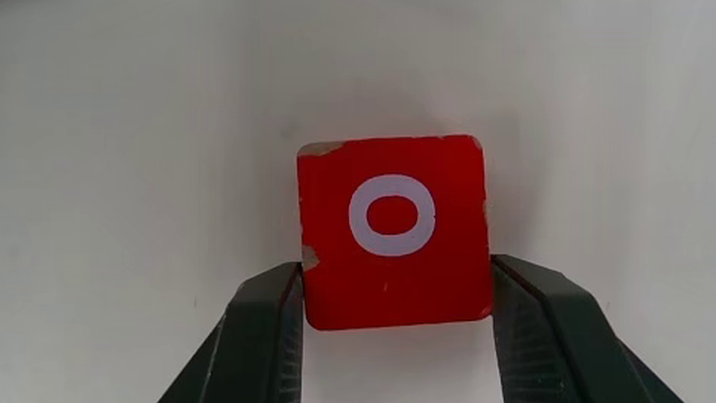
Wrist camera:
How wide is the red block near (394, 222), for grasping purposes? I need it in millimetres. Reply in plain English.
Maybe 30 millimetres.
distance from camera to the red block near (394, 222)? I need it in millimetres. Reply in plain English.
Close to 96 millimetres.
